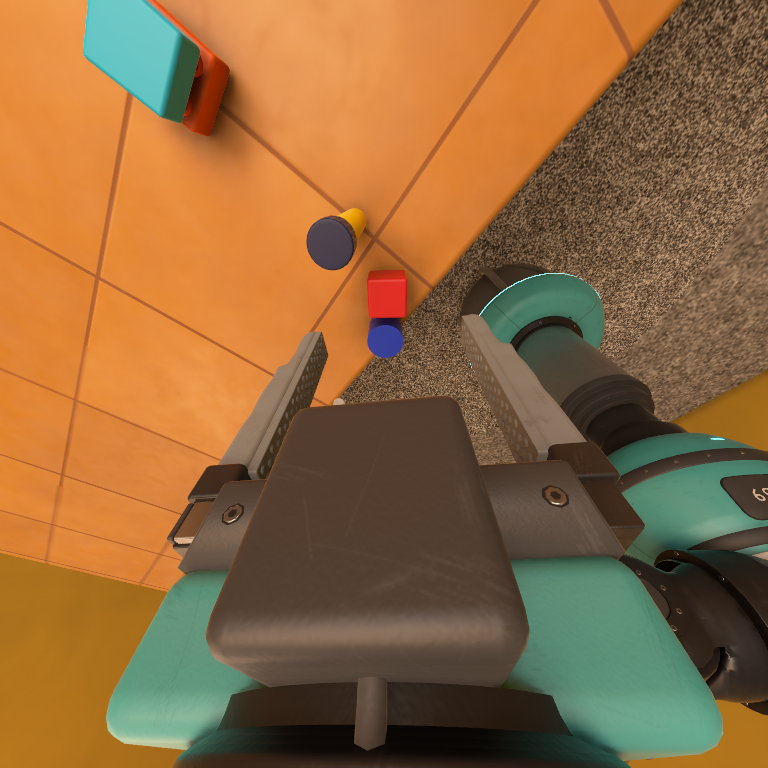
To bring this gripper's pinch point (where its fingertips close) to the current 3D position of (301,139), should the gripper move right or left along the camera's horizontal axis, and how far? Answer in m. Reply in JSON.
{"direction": "left", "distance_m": 0.076}

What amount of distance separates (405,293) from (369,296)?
0.118ft

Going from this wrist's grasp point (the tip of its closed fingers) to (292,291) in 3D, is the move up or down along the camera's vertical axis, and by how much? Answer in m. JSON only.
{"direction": "up", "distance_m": 0.077}

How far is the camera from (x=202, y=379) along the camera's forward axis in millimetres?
386

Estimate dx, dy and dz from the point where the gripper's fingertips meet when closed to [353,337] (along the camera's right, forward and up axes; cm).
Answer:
(-4.3, 18.2, 3.0)

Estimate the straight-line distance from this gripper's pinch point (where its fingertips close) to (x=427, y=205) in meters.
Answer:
0.180

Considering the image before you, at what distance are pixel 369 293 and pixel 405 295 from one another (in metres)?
0.036

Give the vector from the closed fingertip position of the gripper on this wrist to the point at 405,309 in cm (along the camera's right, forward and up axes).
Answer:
(1.7, 12.0, 4.8)

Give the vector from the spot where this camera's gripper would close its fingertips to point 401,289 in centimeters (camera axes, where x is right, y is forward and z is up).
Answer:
(1.3, 10.8, 6.5)

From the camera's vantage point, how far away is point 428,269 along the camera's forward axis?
0.988ft

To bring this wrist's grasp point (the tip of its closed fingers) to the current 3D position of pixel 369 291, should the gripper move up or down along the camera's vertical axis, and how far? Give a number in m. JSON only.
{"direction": "up", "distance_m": 0.063}

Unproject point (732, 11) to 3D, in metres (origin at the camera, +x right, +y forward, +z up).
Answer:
(0.840, 0.670, 0.898)

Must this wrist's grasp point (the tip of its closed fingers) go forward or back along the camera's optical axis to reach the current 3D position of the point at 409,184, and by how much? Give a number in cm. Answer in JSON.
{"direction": "forward", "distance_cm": 9.2}

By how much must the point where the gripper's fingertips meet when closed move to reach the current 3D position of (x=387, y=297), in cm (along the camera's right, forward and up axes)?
(-0.1, 11.3, 5.8)

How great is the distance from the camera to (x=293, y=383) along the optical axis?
0.397 feet

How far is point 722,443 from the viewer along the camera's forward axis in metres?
0.355

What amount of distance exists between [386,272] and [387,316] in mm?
46

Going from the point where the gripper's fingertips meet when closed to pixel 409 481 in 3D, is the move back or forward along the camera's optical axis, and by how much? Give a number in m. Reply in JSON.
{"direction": "back", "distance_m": 0.129}

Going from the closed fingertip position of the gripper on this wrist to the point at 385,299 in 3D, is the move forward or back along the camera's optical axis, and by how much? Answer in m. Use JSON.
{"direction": "forward", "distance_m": 0.114}

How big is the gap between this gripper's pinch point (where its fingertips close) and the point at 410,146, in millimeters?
196
